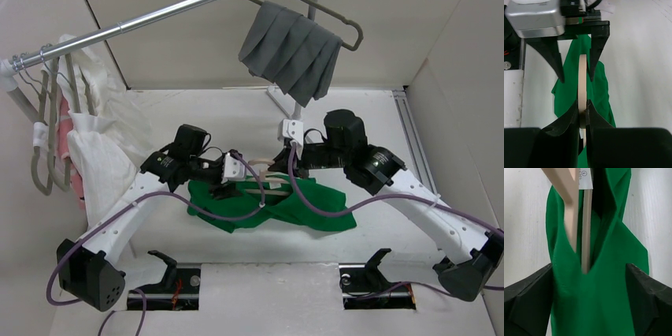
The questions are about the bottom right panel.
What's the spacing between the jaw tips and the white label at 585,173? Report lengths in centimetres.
About 8.2 centimetres

